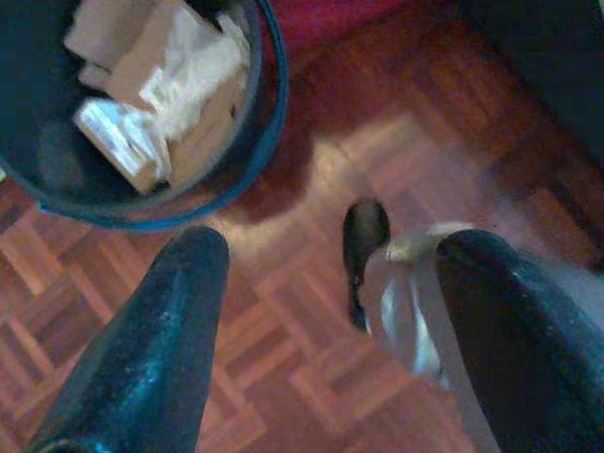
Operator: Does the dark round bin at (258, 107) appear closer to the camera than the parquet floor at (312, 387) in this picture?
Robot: Yes
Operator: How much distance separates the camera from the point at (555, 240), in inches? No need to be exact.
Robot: 23 inches
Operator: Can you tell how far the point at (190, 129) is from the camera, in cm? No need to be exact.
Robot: 49 centimeters
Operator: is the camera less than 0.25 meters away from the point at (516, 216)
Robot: No
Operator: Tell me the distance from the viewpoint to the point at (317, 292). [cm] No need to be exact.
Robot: 63 centimeters
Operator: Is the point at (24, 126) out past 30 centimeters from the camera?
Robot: Yes
